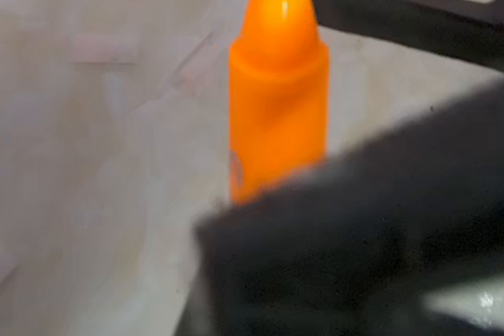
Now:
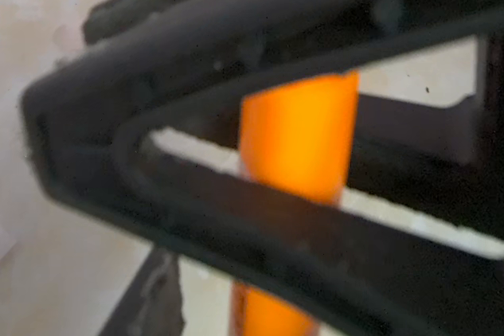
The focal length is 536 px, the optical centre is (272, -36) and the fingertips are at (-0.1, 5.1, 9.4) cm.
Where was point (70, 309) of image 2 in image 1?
[72, 334]
